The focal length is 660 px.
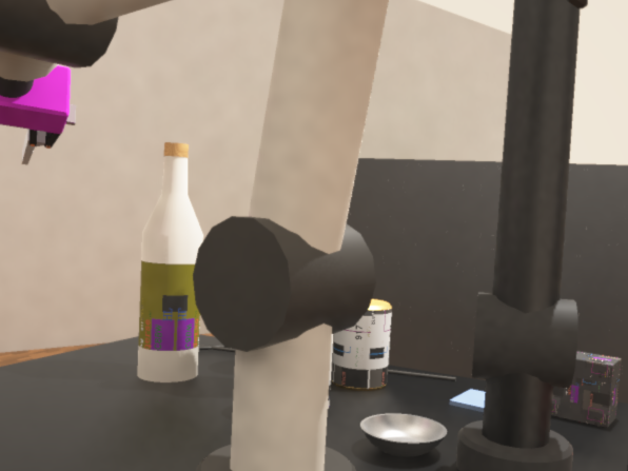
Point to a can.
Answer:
(364, 351)

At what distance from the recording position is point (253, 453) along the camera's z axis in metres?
0.465

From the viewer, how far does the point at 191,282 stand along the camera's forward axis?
0.844 meters

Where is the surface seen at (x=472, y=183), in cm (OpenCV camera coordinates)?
(31.0, -10.1, 127.4)

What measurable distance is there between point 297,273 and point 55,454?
32.0 centimetres

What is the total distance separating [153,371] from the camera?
836 millimetres

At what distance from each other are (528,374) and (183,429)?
1.132 ft

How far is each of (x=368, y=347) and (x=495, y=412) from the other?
27.8 cm

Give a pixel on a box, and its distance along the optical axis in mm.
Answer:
[590,391], 734 mm

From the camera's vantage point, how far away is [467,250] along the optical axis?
1280mm

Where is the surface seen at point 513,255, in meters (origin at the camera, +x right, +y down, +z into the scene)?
(0.173, 0.017, 0.561)

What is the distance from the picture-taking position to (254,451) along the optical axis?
0.464 meters

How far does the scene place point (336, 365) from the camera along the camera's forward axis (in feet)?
2.776

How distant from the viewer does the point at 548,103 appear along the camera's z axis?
56.3cm

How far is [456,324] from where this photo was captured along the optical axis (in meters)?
1.292
